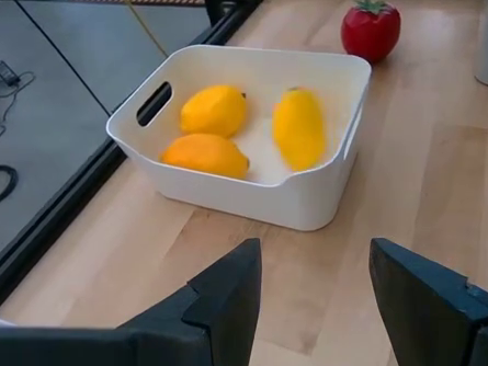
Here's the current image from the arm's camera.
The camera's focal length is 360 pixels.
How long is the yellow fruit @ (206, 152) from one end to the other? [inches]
2.6 in
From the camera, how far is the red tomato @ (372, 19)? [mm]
386 mm
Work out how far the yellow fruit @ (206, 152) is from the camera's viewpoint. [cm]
29.4 cm
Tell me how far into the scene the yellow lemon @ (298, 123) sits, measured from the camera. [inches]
12.2 in
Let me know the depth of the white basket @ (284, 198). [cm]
25.9 cm
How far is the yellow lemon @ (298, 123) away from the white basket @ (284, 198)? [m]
0.085 m
